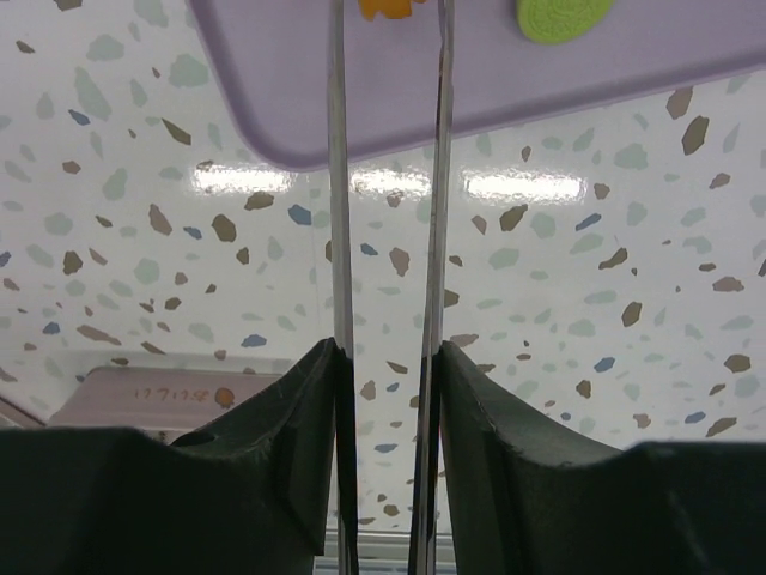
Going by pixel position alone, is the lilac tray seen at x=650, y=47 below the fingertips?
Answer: No.
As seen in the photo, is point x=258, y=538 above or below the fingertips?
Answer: Below.
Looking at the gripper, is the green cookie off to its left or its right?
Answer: Right.
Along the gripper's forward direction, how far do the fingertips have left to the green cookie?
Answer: Around 15.0cm.
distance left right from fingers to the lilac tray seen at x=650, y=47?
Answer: 12.9cm to the right.
